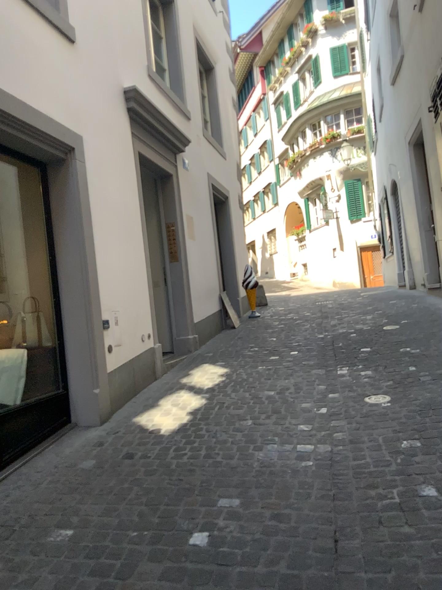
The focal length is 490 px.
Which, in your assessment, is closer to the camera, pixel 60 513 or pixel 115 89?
pixel 60 513

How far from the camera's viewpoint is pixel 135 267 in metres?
4.83

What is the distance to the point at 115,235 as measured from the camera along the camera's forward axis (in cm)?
445

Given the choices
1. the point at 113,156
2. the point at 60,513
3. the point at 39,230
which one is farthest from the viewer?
the point at 113,156

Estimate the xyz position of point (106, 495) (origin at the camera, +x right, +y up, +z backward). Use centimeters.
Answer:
(-62, -107, -260)

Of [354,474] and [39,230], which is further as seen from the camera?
[39,230]

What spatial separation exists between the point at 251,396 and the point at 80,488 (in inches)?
67.0

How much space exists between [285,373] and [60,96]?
3038mm

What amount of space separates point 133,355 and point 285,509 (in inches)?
102

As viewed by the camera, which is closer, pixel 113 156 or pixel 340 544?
pixel 340 544

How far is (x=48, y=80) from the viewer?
355 cm

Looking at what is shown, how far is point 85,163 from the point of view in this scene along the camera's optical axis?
3969 mm

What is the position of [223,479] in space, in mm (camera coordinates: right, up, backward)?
(8, -1001, -2633)

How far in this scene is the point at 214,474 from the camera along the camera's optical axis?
8.84 feet

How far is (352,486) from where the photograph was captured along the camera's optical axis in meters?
2.43

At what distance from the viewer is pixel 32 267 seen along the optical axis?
398cm

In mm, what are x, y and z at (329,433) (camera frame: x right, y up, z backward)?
(681, -887, -3102)

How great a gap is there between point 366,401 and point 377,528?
1.56 m

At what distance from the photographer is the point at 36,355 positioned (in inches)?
142

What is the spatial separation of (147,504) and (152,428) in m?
1.07

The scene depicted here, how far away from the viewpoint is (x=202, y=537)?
2.14 meters

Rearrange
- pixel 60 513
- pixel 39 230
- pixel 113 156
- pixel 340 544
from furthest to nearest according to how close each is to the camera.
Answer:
pixel 113 156, pixel 39 230, pixel 60 513, pixel 340 544

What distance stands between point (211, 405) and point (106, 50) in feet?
11.3
